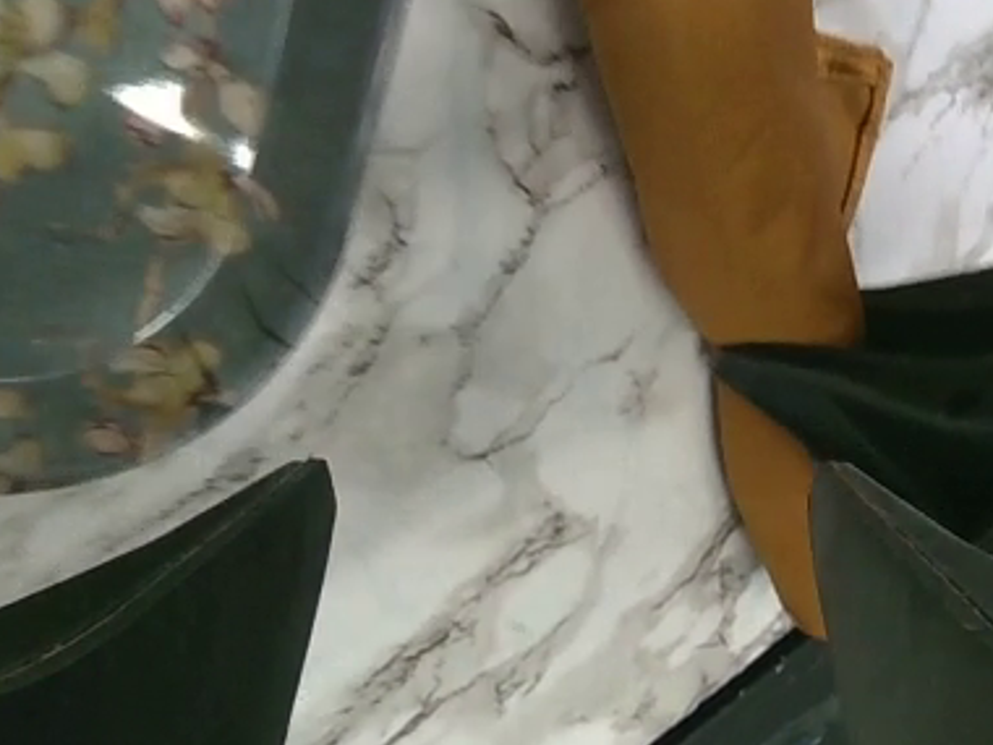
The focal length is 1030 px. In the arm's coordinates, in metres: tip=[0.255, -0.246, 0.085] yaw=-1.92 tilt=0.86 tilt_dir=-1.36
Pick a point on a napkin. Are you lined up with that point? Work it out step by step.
Napkin: at (719, 108)
Where the gripper would land, going straight down: (312, 335)
Error right in the image ≈ 0.077 m
Error up in the image ≈ 0.037 m
Image right, in the arm's axes = (cos(yaw), sin(yaw)) = (cos(-1.92), sin(-1.92)) = (-0.342, -0.940)
Image up, in the arm's axes = (-sin(yaw), cos(yaw)) = (0.940, -0.342)
Move = error right × image right + error up × image up = 0.077 × (-0.342, -0.940) + 0.037 × (0.940, -0.342) = (0.008, -0.085) m
Goal = tip + move = (0.255, -0.246) + (0.008, -0.085) = (0.263, -0.331) m
Length of the move = √(0.008² + (-0.085)²) = 0.085 m
Lined up (within 0.02 m)? 0.085 ≥ 0.02, so no
